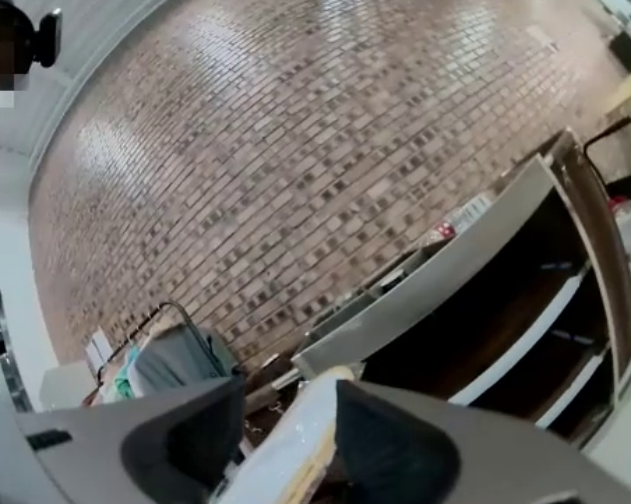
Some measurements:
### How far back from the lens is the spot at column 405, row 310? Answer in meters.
That's 0.363 meters.

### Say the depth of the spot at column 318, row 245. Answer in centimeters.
Its depth is about 89.7 centimeters.

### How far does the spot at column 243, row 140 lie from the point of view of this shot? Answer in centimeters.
It's 98.7 centimeters away.

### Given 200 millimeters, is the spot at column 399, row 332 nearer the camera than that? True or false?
false

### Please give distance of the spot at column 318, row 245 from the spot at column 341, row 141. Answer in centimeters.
~48.9 centimeters

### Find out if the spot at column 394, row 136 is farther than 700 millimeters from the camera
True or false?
true

